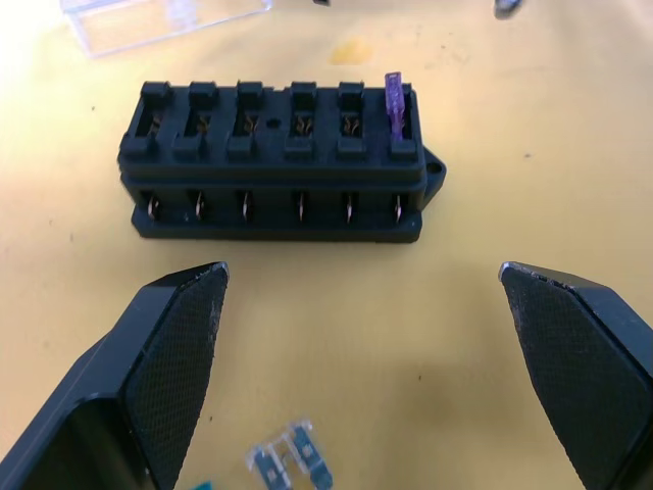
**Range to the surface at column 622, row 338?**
Roughly 6.4 centimetres from the viewpoint.

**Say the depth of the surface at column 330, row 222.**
About 12.4 centimetres.

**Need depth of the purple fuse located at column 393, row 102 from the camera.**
I'd say 11.6 centimetres.

